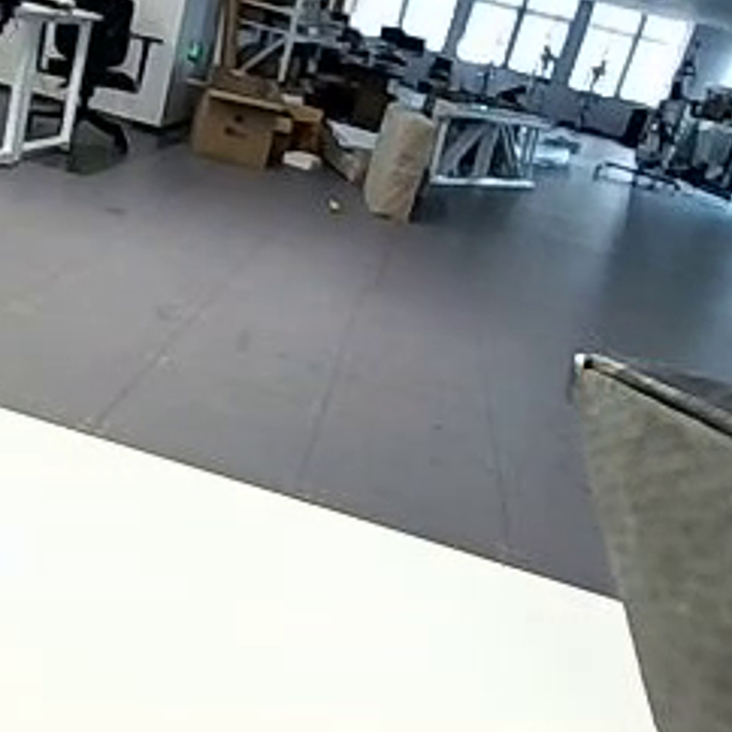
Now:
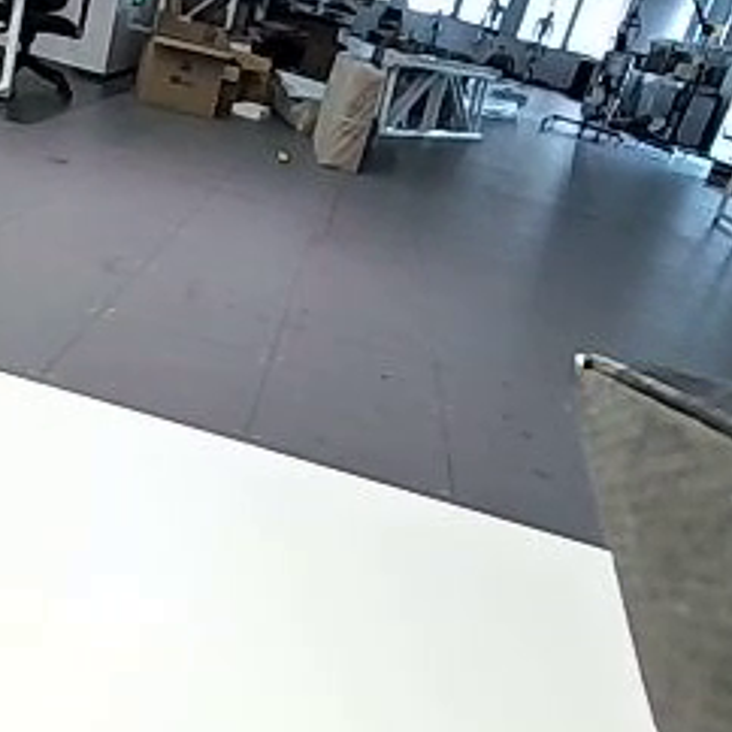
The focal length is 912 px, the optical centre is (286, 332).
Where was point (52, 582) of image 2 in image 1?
[135, 648]
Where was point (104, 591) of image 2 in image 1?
[185, 658]
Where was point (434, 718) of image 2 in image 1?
out of view
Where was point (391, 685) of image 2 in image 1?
out of view
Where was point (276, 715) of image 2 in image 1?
out of view
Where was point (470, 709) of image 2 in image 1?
out of view
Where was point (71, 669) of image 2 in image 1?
out of view
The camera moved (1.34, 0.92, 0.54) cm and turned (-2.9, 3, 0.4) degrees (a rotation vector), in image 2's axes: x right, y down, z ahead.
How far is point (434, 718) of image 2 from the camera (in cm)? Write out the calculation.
Same point in image 1: out of view, so can't triangulate
Depth by eye ≈ 35.0 cm
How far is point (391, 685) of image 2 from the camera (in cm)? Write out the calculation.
Same point in image 1: out of view, so can't triangulate
Depth by eye ≈ 36.0 cm
